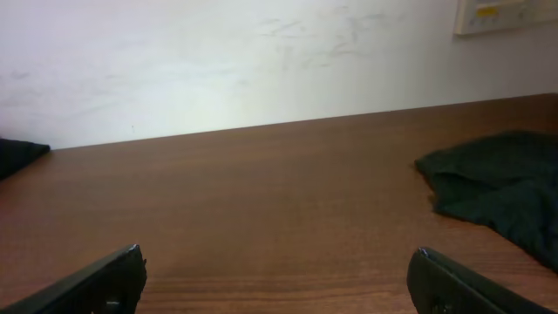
(1) Would you say the dark garment seen at (491, 175) is left or right of the gripper?
Solution: Right
(2) How far must you still advance to be level with the dark garment seen at (491, 175)? Measure in m.
Solution: About 0.257 meters
